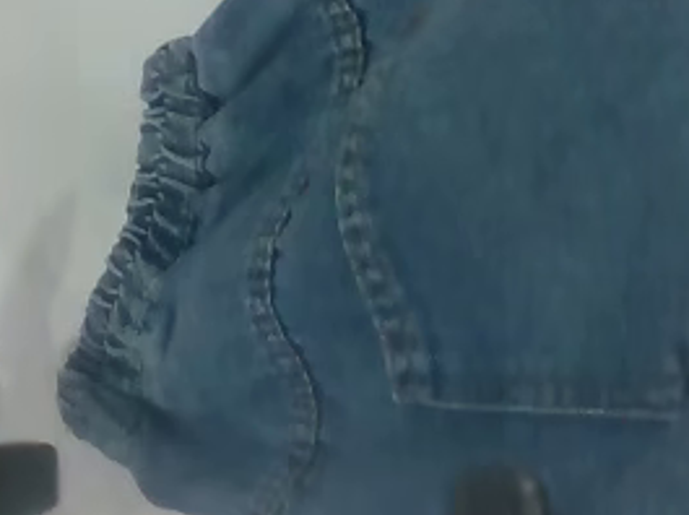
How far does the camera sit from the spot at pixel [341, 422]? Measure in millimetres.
Roughly 425 mm from the viewpoint.

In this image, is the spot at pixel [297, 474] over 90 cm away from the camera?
Nope

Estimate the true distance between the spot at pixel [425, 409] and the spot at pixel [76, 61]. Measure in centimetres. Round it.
Roughly 28 cm in a straight line.

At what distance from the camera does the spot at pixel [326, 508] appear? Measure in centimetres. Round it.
It's 43 cm away.

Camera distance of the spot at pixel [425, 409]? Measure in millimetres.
It's about 399 mm away.

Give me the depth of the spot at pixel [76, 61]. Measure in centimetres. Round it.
62 cm, roughly.

